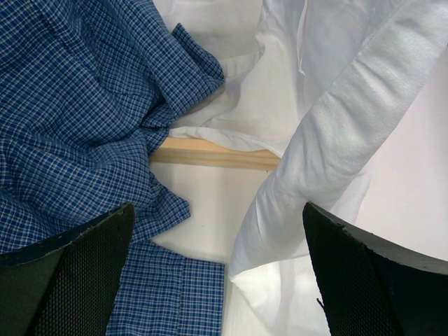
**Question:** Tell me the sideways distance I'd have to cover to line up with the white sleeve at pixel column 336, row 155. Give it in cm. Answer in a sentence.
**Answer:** I need to move sideways to line up with the white sleeve at pixel column 336, row 155, and the move is 5.7 centimeters to the right.

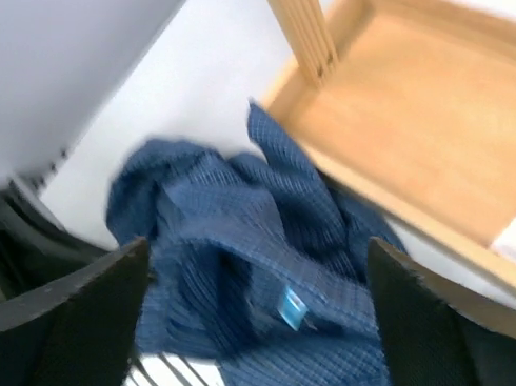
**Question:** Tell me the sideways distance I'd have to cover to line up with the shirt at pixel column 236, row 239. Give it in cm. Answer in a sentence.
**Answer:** I need to move sideways to line up with the shirt, and the move is 1.7 centimeters to the left.

